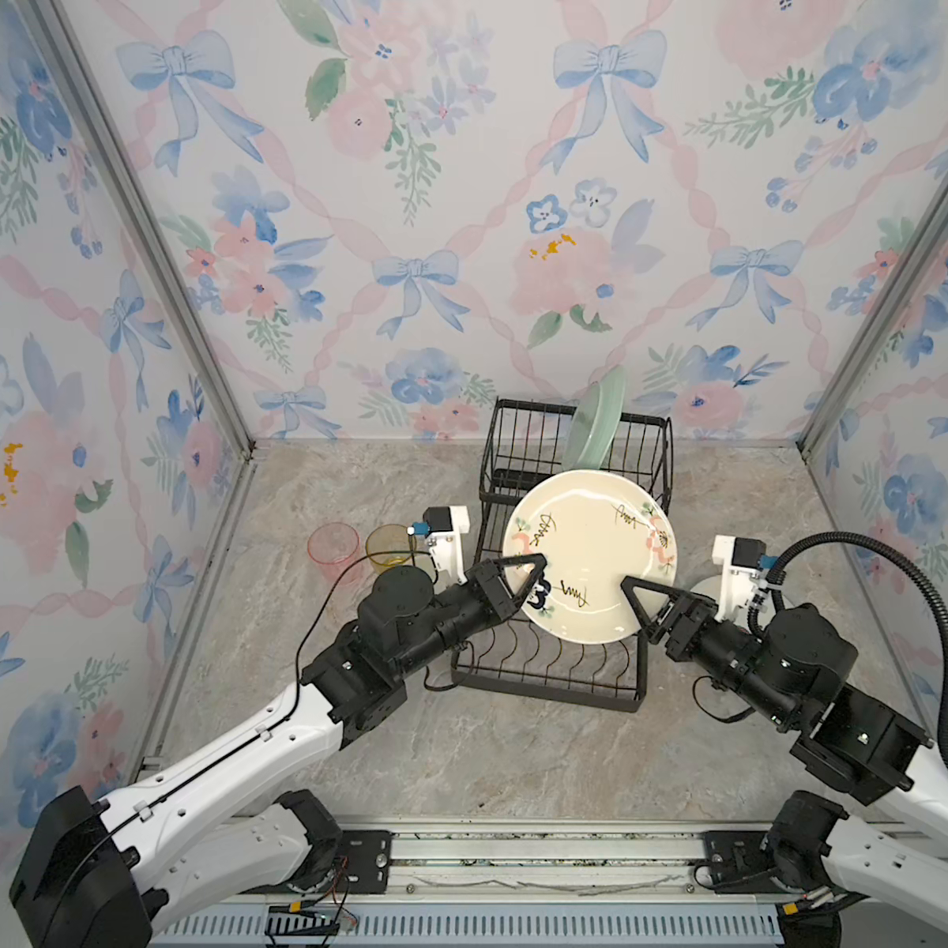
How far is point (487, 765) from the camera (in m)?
0.829
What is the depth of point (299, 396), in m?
1.182
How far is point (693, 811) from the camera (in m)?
0.798
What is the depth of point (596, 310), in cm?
104.0
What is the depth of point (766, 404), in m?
1.197
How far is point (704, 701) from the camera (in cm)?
89.3
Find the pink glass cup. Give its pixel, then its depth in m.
(325, 542), 0.966 m
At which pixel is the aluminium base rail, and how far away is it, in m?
(648, 885), 0.739 m
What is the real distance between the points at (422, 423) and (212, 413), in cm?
40.8
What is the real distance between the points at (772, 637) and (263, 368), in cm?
98.9
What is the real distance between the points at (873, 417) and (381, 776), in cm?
104.0
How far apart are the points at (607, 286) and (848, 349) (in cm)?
47.5
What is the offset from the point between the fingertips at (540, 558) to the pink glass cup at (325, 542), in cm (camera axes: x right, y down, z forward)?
-32.9, -0.2, 27.5
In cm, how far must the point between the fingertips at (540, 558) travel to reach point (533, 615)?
6.8
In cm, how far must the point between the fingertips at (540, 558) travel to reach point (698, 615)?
18.7
